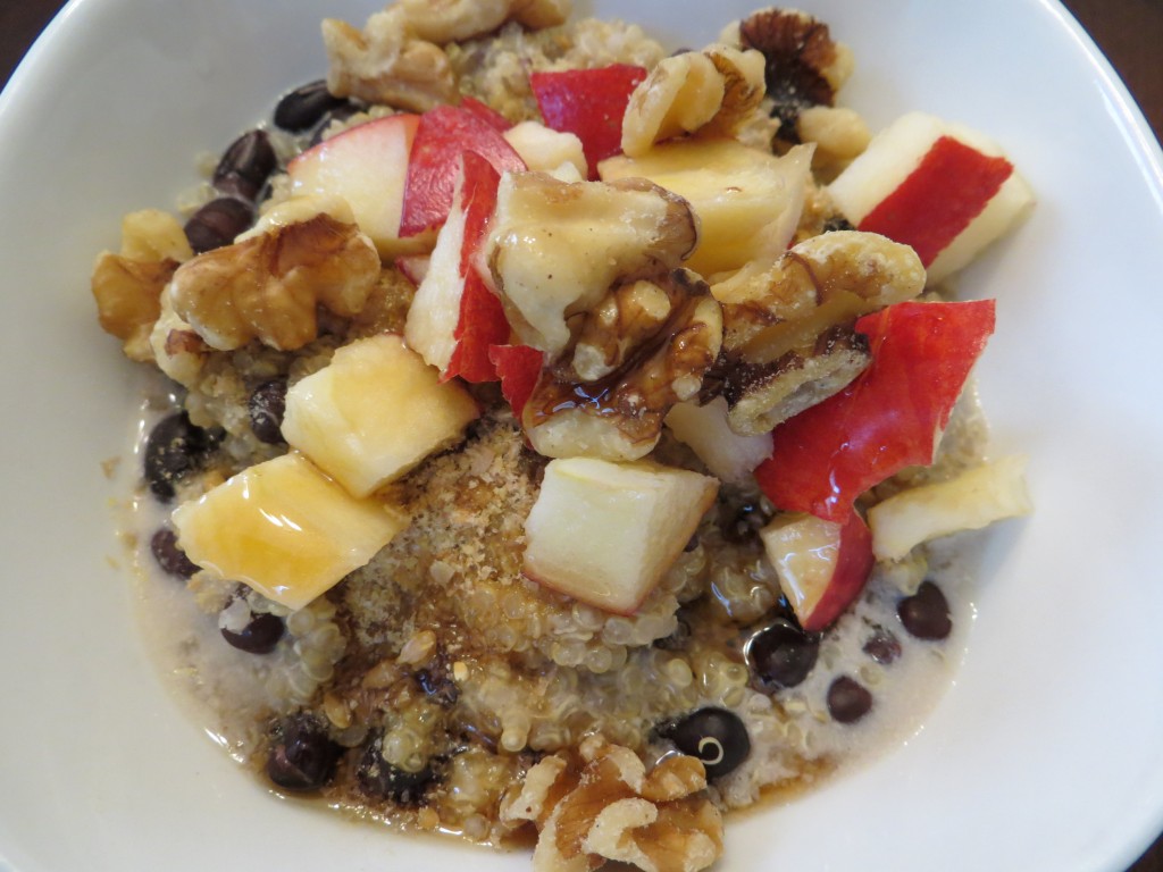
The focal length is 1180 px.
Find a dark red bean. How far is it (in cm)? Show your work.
Location: (711, 739)
Endpoints: (664, 724), (750, 753)
Size in pixels = √((750 − 664)² + (753 − 724)²) = 91 px
Physical size ≈ 1.0 cm
Depth = focal length × physical size / size in pixels = 1180 × 1.0 / 91 = 13.0 cm
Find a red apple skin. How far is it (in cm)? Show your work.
Location: (878, 407)
Endpoints: (783, 506), (982, 300)
Size in pixels = √((982 − 783)² + (506 − 300)²) = 286 px
Physical size ≈ 3.1 cm
Depth = focal length × physical size / size in pixels = 1180 × 3.1 / 286 = 12.8 cm
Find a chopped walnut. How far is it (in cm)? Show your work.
Location: (805, 324)
Endpoints: (728, 400), (888, 240)
Size in pixels = √((888 − 728)² + (400 − 240)²) = 226 px
Physical size ≈ 2.3 cm
Depth = focal length × physical size / size in pixels = 1180 × 2.3 / 226 = 12.0 cm
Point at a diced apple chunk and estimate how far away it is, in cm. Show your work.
Location: (285, 530)
Endpoints: (176, 526), (406, 526)
Size in pixels = 406 − 176 = 230 px
Physical size ≈ 2.4 cm
Depth = focal length × physical size / size in pixels = 1180 × 2.4 / 230 = 12.3 cm
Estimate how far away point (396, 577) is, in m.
0.134
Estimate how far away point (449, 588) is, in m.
0.133
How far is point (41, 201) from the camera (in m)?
0.136
